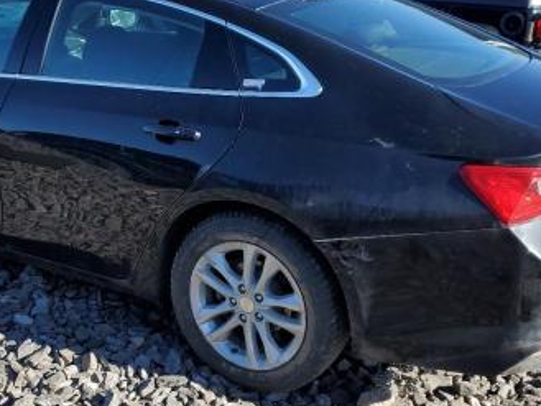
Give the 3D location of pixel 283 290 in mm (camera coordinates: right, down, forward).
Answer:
(47, 326, 3223)

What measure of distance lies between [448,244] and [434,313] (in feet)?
0.86

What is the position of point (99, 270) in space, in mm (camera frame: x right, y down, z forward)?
(-741, 293, 3627)

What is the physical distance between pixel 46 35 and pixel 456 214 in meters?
2.00

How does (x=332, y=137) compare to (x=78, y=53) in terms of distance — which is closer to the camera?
(x=332, y=137)

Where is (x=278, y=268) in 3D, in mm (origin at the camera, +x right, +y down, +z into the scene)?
(28, 242, 3165)

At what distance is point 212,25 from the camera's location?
11.0 feet

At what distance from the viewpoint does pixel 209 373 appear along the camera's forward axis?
347 centimetres

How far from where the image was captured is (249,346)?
3.32 m

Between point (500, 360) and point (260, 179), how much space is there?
1.02 m

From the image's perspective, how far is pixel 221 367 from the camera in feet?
11.1

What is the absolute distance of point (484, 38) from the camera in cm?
398

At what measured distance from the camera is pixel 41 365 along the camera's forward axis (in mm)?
3434

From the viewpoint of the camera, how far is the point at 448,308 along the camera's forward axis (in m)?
2.95

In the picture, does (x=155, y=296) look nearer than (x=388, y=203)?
No

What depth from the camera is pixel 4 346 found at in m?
3.56

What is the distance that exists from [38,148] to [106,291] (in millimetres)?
839

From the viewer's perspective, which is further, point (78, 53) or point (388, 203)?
point (78, 53)

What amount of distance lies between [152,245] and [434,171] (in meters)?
1.19

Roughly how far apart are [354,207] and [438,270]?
1.13 feet

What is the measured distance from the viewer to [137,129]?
335cm
